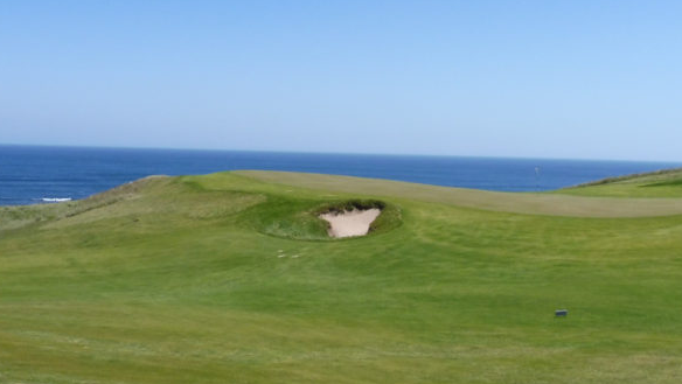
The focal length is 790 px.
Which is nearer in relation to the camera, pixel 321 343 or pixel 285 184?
pixel 321 343

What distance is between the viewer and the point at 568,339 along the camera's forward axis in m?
22.2

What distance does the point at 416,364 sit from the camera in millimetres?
19368

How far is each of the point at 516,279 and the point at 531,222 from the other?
9.29 meters

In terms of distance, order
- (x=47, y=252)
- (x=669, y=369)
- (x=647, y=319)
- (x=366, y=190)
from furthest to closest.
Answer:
(x=366, y=190), (x=47, y=252), (x=647, y=319), (x=669, y=369)

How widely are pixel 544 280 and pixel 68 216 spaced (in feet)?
105

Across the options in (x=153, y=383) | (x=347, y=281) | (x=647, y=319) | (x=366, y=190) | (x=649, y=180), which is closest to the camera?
(x=153, y=383)

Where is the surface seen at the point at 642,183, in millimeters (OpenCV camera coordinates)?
(24331, -667, 63561)

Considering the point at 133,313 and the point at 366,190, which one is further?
the point at 366,190

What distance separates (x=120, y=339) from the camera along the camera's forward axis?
20157 mm

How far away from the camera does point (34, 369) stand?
1564 centimetres

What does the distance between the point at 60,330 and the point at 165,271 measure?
1286 cm

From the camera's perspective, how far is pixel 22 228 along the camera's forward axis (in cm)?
4711

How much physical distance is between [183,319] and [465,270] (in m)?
12.2

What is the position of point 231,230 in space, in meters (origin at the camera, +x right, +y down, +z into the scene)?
(-5.51, 1.94, 39.73)

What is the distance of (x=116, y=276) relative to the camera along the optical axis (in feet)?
108

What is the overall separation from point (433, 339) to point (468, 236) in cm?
1392

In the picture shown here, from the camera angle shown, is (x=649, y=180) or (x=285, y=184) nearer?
(x=285, y=184)

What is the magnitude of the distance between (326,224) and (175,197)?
1307 cm

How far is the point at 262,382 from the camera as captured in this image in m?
16.4

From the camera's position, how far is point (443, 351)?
2087 cm

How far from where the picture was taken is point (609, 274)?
2967 cm

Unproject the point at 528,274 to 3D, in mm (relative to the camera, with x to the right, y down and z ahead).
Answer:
(7168, 3168, 30277)
